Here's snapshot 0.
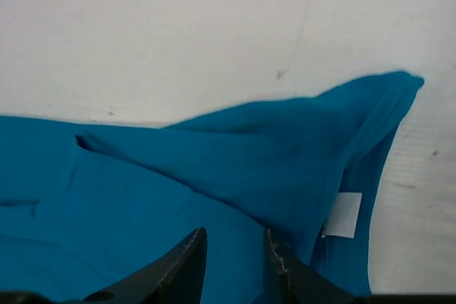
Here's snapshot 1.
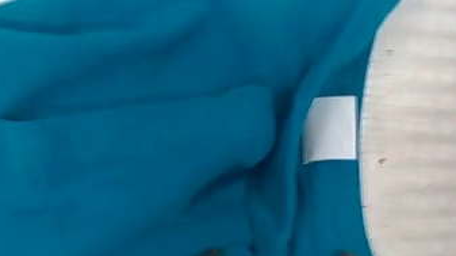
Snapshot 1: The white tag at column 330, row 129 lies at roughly 21.3 cm from the camera.
